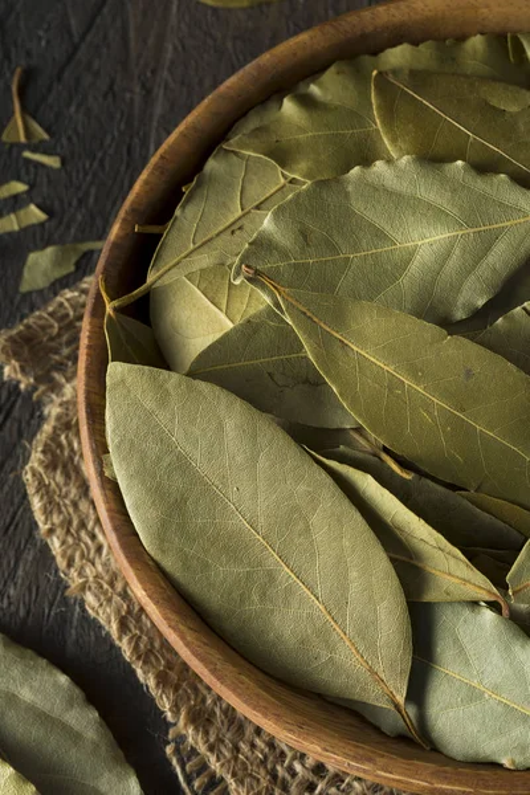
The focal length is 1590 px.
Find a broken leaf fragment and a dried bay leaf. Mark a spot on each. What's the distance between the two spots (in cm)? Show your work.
Broken leaf fragment: at (53, 264), depth ≈ 30.5 cm
Dried bay leaf: at (257, 535), depth ≈ 23.6 cm
Difference in the image plane ≈ 6.1 cm
Depth difference = 30.5 − 23.6 = 6.9 cm
Straight-line distance = √(difference in the image plane² + depth difference²) = √(6.1² + 6.9²) = 9.2 cm
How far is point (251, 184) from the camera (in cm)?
24.9
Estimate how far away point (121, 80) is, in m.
0.312
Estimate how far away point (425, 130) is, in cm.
24.1
